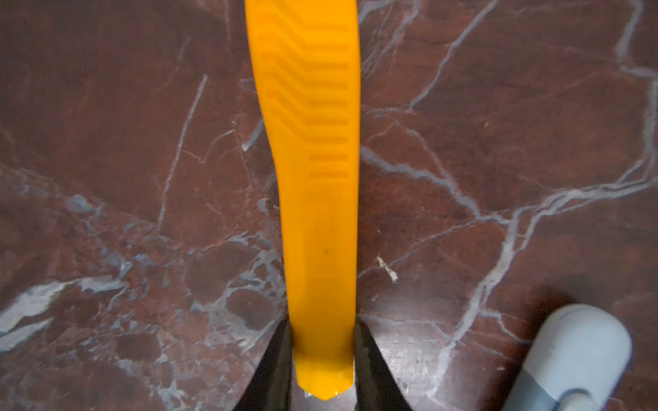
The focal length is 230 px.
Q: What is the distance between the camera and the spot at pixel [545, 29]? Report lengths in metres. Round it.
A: Around 0.08 m.
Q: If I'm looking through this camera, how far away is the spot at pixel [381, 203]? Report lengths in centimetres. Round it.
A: Depth: 9 cm.
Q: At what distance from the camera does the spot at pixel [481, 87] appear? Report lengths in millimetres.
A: Looks like 83 mm.
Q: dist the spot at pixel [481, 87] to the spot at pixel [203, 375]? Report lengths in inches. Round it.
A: Around 6 in, point to point.
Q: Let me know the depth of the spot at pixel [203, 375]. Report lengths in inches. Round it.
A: Somewhere near 4 in.
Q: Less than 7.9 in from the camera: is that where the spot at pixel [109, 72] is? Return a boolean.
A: True
